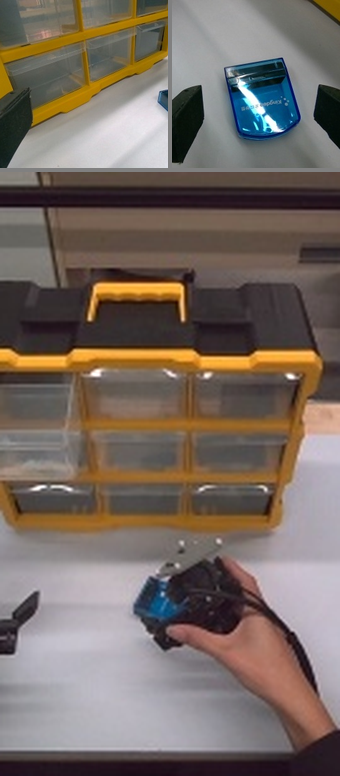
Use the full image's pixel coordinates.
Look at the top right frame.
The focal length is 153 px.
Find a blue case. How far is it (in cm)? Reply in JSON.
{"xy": [260, 99], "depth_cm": 11.4}
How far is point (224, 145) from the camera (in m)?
0.119
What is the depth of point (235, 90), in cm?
11.6
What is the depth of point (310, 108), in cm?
13.2
